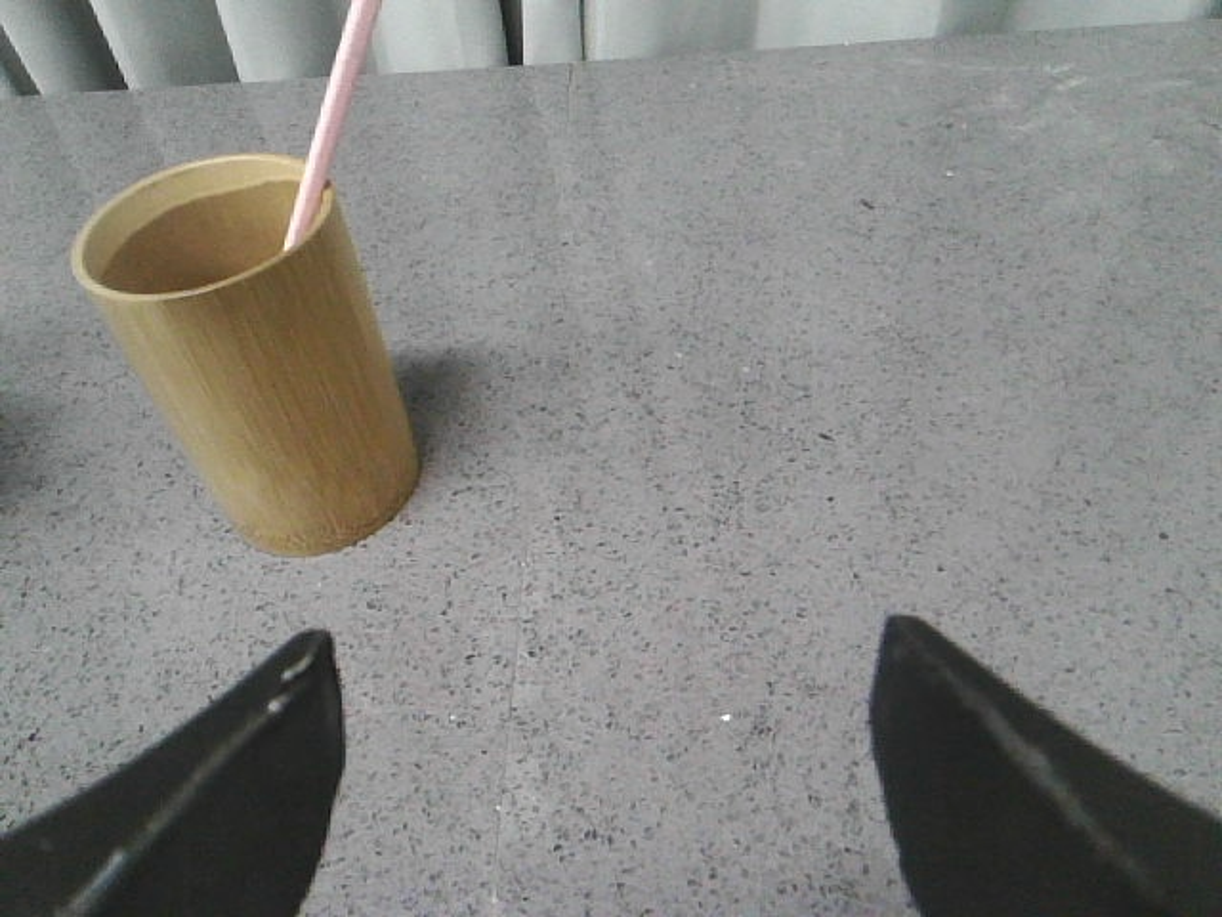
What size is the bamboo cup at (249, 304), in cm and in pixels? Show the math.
Physical size ~ 14.4 cm
Endpoints: (166, 173), (385, 520)
Size in the image = sqrt((385 - 166)**2 + (520 - 173)**2) = 410 px
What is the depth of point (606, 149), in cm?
55.8
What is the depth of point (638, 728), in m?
0.305
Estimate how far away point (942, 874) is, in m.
0.096
